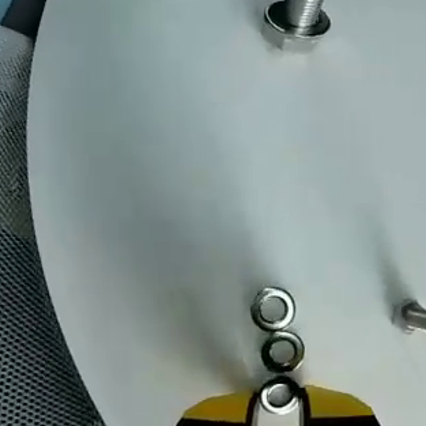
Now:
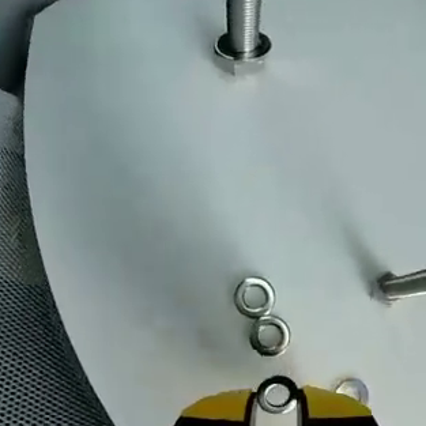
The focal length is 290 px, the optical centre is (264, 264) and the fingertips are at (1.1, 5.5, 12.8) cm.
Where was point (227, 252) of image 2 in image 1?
[249, 255]
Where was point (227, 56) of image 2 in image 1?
[279, 28]
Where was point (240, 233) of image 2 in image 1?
[266, 235]
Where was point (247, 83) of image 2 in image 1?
[295, 63]
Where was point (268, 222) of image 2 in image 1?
[299, 227]
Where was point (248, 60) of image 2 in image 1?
[300, 37]
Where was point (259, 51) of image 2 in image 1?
[315, 29]
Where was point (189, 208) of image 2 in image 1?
[211, 198]
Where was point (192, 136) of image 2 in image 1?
[225, 114]
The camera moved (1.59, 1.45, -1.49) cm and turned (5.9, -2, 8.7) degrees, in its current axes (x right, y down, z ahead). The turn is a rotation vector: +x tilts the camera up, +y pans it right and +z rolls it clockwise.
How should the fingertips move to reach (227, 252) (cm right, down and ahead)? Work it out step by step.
Match in image 1: (249, 255)
Lens distortion: small
Corrected for the turn = (249, 255) rotated by (-5.9, 2, -8.7) degrees = (260, 286)
Parallax in y = 286 - 252 = 34 px
Pixels from centre = 286 - 264 = 22 px
Depth = (focal length × move down - pixels from centre × move ahead) / parallax = (290 × 1.45 - 22 × (-1.49)) / 34 = (420.5 - (-32.78)) / 34 = 453.28 / 34 = 13.3 cm
Right of the camera = (x - centre x) × depth / focal length = (227 - 264) × 13.3 / 290 = -1.7 cm
Down from the camera = (y - centre y) × depth / focal length = (252 - 264) × 13.3 / 290 = -0.6 cm
Offset = (right, down, depth) - fingertips = (-1.7, -0.6, 13.3) - (1.1, 5.5, 12.8) = (-2.8, -6.1, 0.5) cm
Would closing now pinch that exact spot? no
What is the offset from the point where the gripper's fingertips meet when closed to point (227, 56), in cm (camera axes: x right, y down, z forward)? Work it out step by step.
Match in image 1: (279, 28)
Lens distortion: too large to triangulate
Estimated depth ≈ 14.0 cm
Right of the camera ≈ -2.2 cm
Down from the camera ≈ -12.5 cm
Offset = (right, down, depth) - fingertips = (-2.2, -12.5, 14.0) - (1.1, 5.5, 12.8) = (-3.3, -18.0, 1.2) cm
Would closing now pinch that exact spot? no
